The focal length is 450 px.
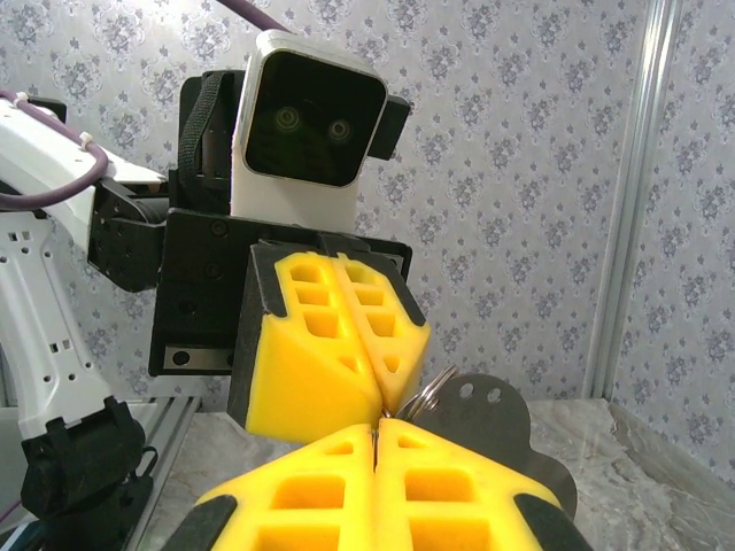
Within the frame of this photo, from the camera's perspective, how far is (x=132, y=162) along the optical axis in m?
0.660

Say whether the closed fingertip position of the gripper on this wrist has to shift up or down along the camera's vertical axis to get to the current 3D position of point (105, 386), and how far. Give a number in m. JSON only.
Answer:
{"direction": "down", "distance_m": 0.069}

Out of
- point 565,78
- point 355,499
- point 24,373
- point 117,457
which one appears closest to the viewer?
point 355,499

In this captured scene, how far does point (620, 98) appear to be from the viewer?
751 mm

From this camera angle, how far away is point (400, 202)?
0.732 m

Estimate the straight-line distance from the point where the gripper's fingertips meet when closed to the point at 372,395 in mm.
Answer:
14

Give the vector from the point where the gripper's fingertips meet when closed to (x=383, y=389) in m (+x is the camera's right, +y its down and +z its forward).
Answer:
(0.002, -0.008, 0.015)

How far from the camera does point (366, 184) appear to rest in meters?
0.718

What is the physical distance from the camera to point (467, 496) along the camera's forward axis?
0.227 feet

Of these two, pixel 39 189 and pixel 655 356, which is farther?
pixel 655 356

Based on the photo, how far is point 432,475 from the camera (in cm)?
7.1

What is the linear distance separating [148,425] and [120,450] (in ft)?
0.885

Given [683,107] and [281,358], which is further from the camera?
[683,107]

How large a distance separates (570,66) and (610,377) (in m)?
0.560

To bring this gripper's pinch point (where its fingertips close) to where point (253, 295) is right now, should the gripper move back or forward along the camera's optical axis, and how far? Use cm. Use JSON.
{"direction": "forward", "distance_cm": 3.7}

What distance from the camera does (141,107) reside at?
64.7 centimetres

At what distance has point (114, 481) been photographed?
0.407 meters

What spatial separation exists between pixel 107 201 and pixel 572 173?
723mm

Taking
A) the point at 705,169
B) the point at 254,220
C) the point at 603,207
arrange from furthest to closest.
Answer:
the point at 603,207 → the point at 705,169 → the point at 254,220

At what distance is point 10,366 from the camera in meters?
0.376

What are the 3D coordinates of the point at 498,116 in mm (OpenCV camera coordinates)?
(212, -260, 729)

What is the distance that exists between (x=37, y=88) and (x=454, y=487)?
786 millimetres

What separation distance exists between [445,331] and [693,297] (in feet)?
1.254

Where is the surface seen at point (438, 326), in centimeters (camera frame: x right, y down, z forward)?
(12.2, 8.9, 79.1)

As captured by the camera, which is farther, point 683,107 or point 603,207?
point 603,207

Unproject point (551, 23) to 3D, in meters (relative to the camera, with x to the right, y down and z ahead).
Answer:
(0.291, -0.403, 0.708)

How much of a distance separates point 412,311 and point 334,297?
26 millimetres
